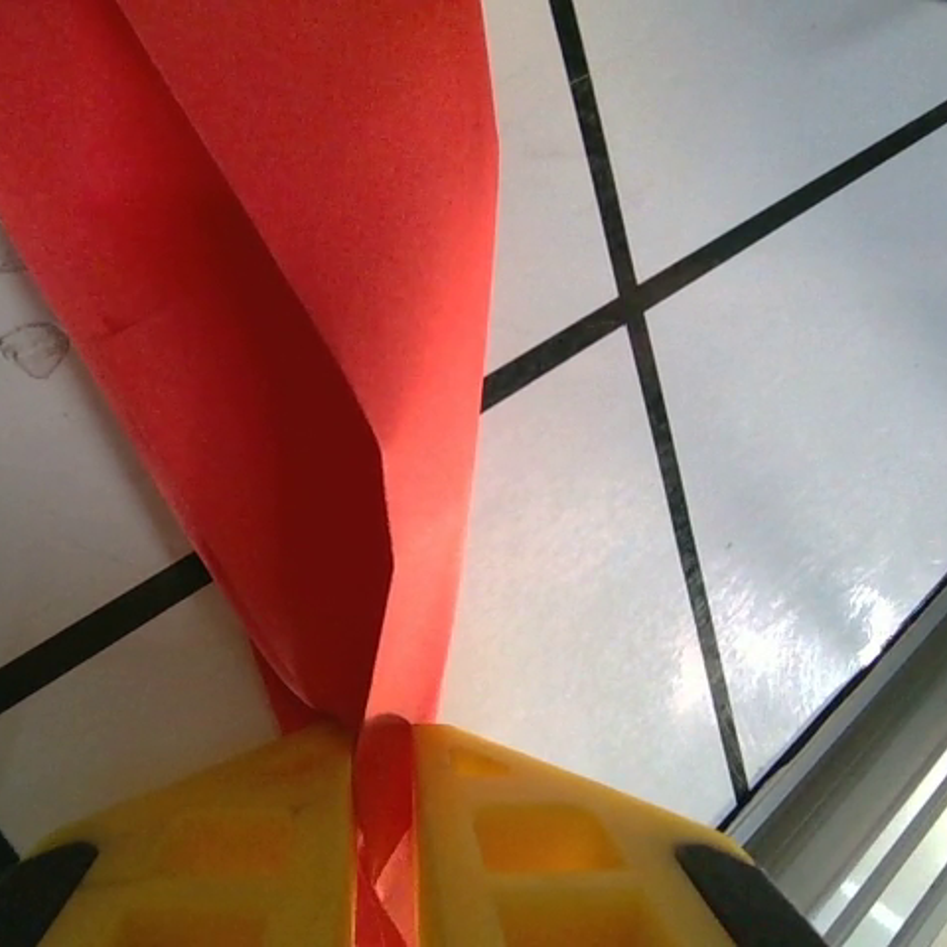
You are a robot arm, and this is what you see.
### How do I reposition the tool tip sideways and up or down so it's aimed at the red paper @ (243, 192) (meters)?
0.014 metres left; 0.064 metres up.

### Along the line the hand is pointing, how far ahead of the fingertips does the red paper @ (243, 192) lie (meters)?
0.011 metres.

